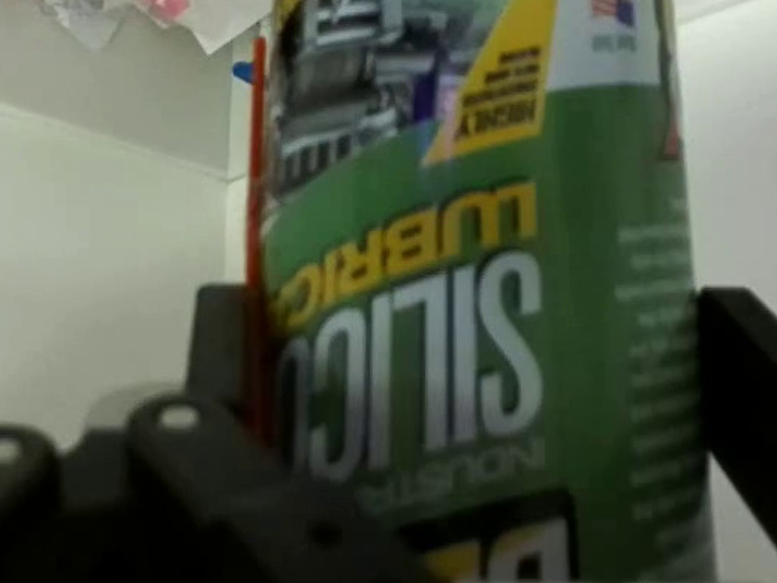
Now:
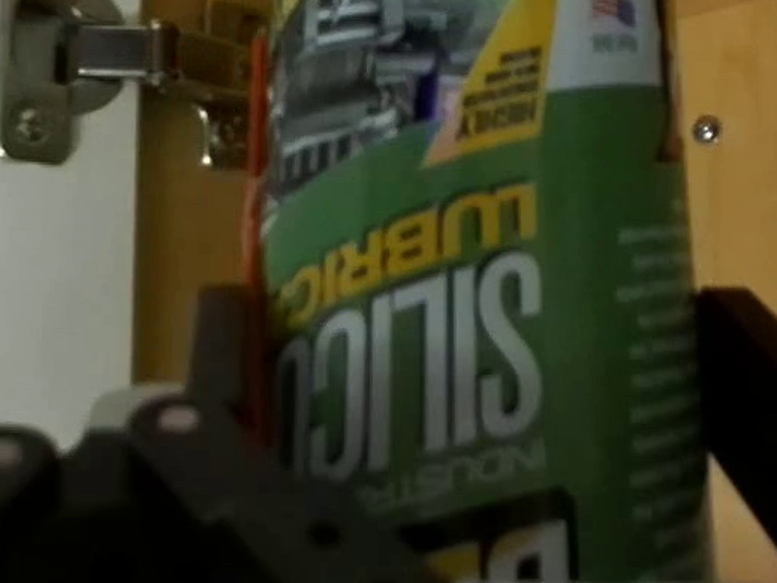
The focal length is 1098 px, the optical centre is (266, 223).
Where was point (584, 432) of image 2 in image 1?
moved
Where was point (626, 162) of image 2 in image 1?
moved
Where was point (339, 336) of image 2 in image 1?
moved
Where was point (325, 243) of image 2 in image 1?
moved
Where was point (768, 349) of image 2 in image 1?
on the gripper
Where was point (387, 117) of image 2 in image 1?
moved
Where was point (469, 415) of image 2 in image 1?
moved
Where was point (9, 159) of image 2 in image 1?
out of view
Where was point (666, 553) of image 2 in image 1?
on the gripper
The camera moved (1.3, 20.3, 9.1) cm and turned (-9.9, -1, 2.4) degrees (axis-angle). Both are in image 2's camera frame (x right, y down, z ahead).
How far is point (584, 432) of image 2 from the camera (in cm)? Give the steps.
Match in image 1: it moved, so can't triangulate
Depth ≈ 13.4 cm
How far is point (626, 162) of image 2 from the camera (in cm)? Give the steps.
Match in image 1: it moved, so can't triangulate
Depth ≈ 14.5 cm
